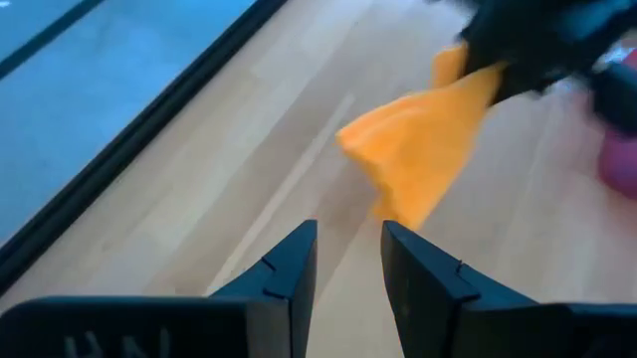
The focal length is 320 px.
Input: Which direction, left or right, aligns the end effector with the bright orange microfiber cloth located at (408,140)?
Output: Right.
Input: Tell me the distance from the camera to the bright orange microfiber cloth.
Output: 25.4 cm.
